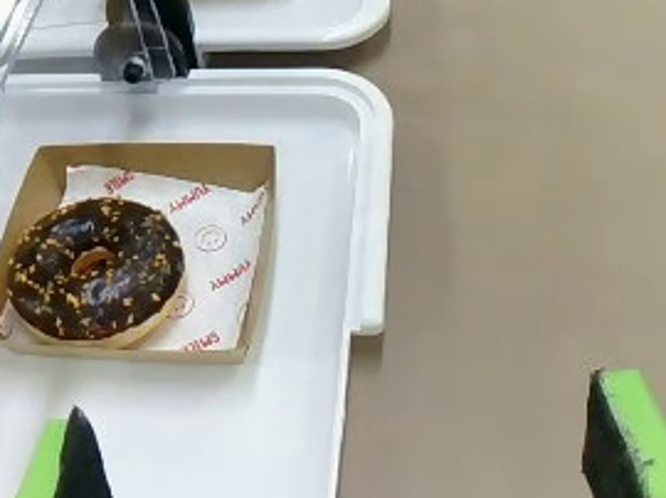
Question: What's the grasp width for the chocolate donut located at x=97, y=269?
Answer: 0.090 m

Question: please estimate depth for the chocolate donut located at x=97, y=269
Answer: 0.451 m

